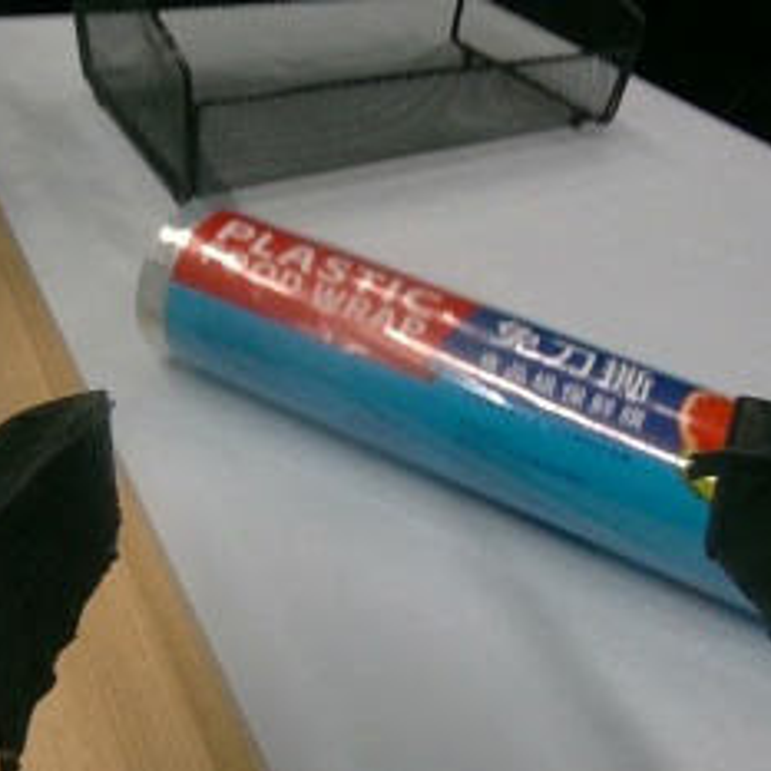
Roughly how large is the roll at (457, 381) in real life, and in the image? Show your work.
Physical size ≈ 18.5 cm
Edges: (156, 248), (692, 486)
Size in pixels = sqrt((692 - 156)^2 + (486 - 248)^2) = 586 px
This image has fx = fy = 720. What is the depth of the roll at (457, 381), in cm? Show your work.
Distance from the camera = focal length * physical size / size in pixels = 720 * 18.5 / 586 = 22.7 cm
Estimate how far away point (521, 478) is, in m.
0.223
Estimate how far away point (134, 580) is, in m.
0.234
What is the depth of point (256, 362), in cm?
24.5
